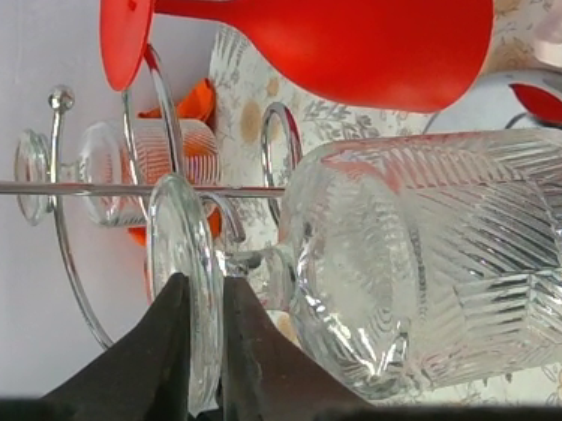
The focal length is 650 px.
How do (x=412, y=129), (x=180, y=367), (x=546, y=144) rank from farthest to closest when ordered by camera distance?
(x=412, y=129), (x=546, y=144), (x=180, y=367)

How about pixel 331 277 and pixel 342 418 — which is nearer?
pixel 342 418

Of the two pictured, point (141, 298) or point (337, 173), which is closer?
point (337, 173)

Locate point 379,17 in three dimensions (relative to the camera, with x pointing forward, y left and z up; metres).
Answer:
(0.295, -0.043, 0.086)

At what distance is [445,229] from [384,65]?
168 millimetres

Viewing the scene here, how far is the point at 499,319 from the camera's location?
15.4 centimetres

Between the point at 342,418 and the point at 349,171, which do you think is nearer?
the point at 342,418

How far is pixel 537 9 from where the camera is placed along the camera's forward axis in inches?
15.00

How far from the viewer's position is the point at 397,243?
147 mm

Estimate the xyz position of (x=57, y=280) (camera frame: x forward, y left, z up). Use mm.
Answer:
(812, 289, -91)

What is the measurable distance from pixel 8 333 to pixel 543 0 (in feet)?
2.344

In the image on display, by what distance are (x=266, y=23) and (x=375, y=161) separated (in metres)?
0.147

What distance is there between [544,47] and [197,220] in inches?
10.49

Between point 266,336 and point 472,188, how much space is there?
8.2 cm

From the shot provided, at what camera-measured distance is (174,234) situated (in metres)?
0.146

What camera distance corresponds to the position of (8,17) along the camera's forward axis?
0.665 meters

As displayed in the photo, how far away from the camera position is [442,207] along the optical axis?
157mm

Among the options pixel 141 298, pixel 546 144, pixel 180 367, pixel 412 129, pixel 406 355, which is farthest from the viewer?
pixel 141 298

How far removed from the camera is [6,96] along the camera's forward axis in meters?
0.694

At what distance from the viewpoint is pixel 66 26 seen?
69.7 cm

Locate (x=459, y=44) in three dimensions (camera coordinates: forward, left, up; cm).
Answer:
(31.0, -8.2, 7.7)

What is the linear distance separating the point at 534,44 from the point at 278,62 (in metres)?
0.143

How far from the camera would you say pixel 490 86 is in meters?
0.397
